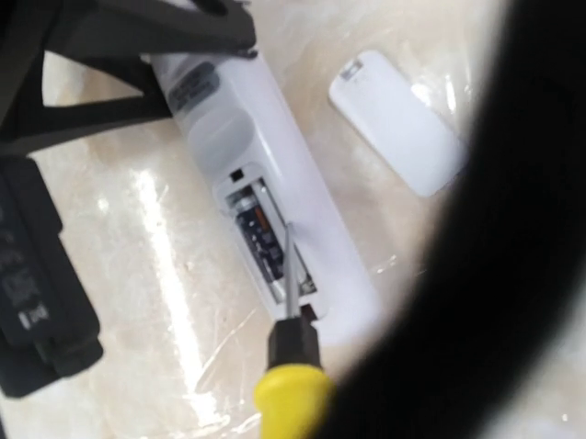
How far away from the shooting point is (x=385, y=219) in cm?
19.0

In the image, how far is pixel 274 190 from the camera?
0.161 meters

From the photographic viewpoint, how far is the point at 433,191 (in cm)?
18.5

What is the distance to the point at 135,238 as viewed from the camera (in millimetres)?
204

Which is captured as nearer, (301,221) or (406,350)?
(301,221)

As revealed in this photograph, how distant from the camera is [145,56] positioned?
194mm

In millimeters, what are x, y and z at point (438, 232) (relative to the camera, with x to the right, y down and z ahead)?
(59, 5, 187)

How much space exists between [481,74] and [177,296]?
16.1 centimetres

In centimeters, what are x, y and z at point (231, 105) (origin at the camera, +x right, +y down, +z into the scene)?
(-2.1, -4.0, 15.9)

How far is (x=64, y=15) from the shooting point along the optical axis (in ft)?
0.307

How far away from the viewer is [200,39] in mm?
135

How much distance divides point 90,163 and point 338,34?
0.124 meters

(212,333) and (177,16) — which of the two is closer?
(177,16)

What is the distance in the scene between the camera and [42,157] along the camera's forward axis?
0.208 m

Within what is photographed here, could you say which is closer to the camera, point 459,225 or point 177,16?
point 177,16

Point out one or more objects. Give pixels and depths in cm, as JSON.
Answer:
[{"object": "yellow-handled screwdriver", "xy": [291, 385], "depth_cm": 9.7}]

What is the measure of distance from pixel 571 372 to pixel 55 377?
0.653 ft

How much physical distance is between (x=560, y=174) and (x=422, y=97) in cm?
6.6
